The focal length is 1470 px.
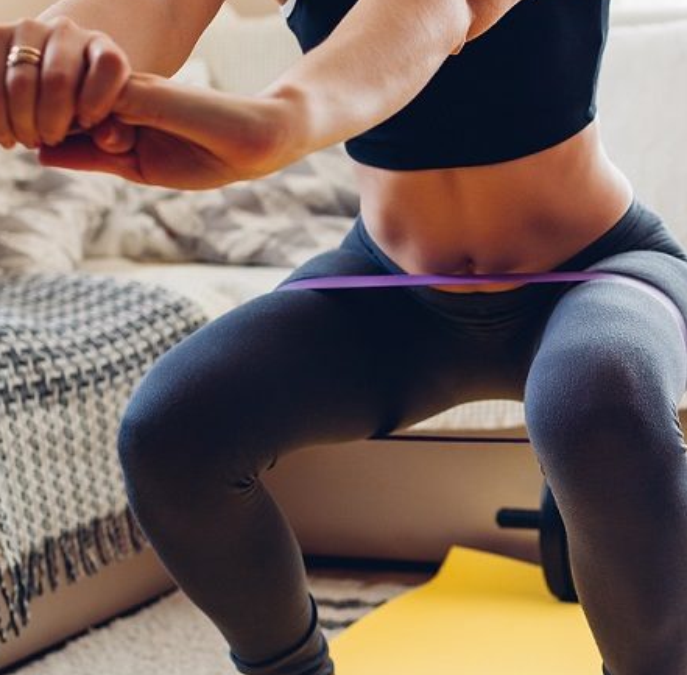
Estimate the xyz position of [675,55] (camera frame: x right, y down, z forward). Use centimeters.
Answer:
(60, -51, 268)

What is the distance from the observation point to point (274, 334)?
4.63 feet

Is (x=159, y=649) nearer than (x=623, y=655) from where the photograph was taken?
No

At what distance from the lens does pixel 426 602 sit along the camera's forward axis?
2.18 metres

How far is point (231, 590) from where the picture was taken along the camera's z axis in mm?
1425

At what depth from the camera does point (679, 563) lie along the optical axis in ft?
4.09

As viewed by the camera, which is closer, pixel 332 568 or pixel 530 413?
pixel 530 413

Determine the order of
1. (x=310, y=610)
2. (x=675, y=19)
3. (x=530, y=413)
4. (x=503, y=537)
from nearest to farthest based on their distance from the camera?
1. (x=530, y=413)
2. (x=310, y=610)
3. (x=503, y=537)
4. (x=675, y=19)

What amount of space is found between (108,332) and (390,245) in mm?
704

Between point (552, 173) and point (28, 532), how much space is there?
2.80 ft

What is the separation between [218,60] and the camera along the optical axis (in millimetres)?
3088

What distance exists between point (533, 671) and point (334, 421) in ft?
1.99

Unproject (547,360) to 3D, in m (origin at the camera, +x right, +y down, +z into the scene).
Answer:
(0.18, 0.02, 1.27)

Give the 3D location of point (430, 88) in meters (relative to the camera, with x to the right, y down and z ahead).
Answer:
(0.08, -0.24, 1.41)

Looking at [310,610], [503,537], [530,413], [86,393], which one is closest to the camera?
[530,413]

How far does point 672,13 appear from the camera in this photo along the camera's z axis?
2.88m

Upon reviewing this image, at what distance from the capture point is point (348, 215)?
9.09 ft

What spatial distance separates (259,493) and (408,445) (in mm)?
955

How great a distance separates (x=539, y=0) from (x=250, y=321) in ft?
1.34

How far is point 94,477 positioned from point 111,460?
0.15 feet

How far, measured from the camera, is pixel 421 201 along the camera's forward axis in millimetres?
1474

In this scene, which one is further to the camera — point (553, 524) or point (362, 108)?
point (553, 524)

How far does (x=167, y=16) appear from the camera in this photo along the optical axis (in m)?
1.23
